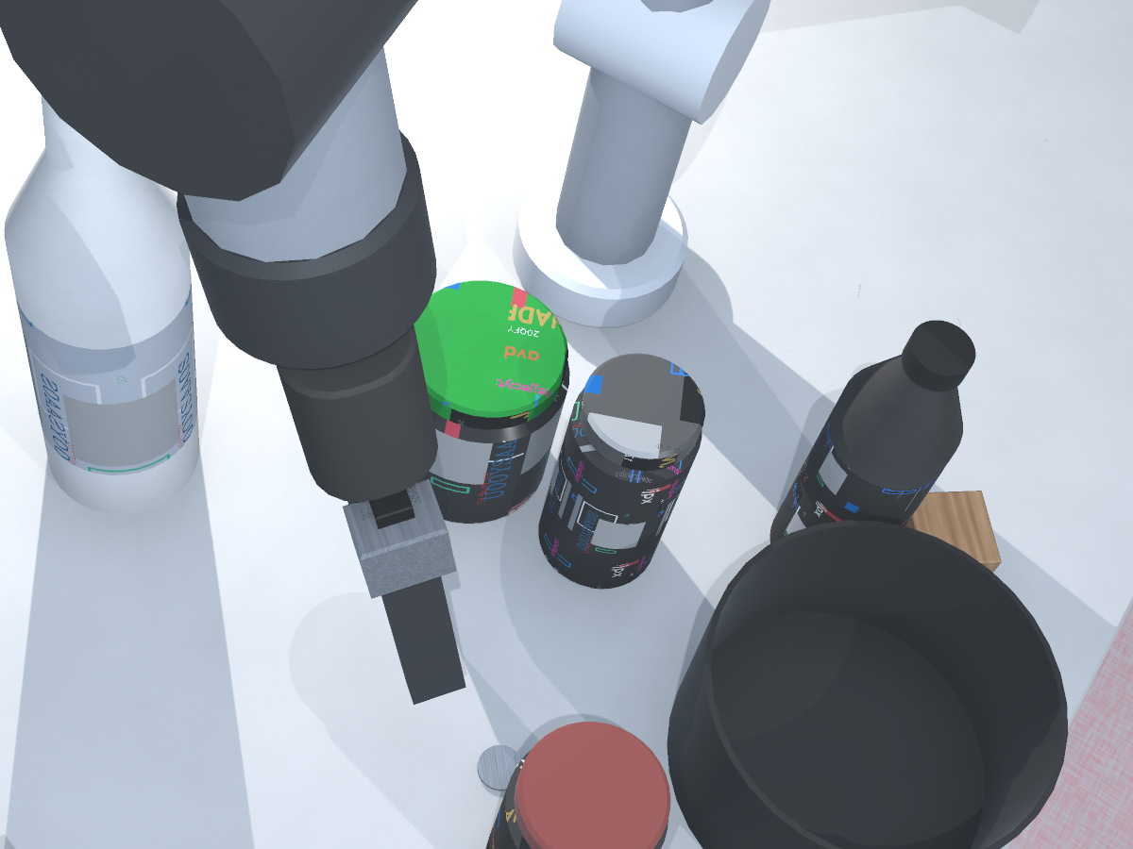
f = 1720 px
In this photo, of the spot at (x=1036, y=541) and the bottle at (x=885, y=437), the one closer to the camera is the bottle at (x=885, y=437).
The distance separating the jar at (x=491, y=395) and the bottle at (x=885, y=437) is roughly 0.184 m.
The camera is separated from the jar at (x=491, y=395) by 0.814 m.
